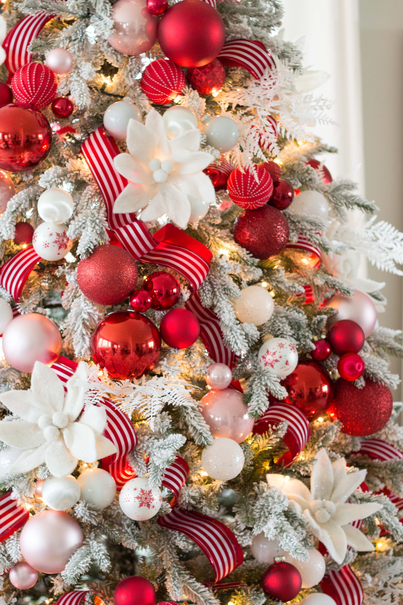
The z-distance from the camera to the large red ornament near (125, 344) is 99.9 cm.
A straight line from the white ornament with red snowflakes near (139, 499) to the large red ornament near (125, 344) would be 22.1 cm long.
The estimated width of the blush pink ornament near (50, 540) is 9.1 cm.
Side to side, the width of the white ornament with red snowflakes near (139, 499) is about 6.0 cm.
